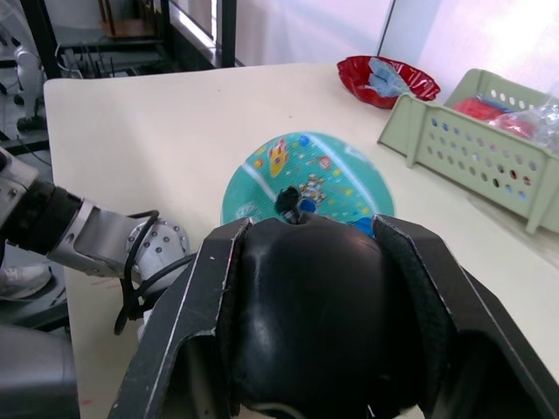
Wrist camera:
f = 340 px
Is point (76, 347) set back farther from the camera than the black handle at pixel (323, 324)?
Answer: yes
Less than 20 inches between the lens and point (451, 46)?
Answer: no
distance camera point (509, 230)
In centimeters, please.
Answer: Its depth is about 48.8 centimeters.
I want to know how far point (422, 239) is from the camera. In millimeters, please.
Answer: Close to 72 millimeters.
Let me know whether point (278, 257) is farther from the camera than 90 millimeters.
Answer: no
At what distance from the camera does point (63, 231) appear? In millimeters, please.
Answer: Around 287 millimeters.
